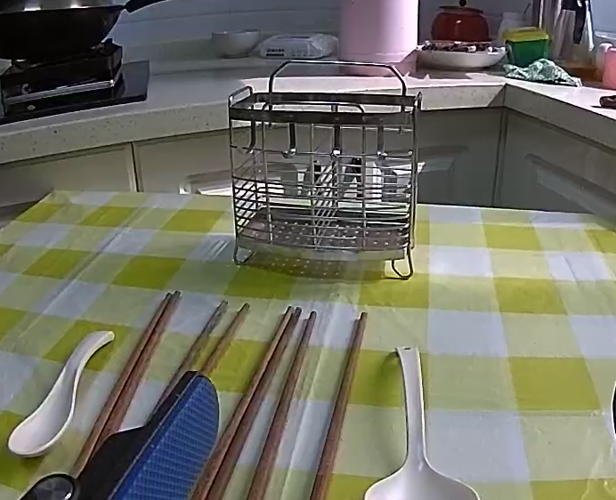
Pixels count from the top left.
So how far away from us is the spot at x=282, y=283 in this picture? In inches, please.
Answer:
about 18.6 in
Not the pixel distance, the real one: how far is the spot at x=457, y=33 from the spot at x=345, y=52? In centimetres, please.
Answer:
about 42.7 cm
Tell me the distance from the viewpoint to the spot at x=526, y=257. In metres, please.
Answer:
about 0.492 m
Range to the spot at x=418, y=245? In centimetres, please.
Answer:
about 52.8 cm
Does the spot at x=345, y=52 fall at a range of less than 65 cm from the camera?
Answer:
no
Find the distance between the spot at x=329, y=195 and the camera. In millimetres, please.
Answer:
about 460 mm
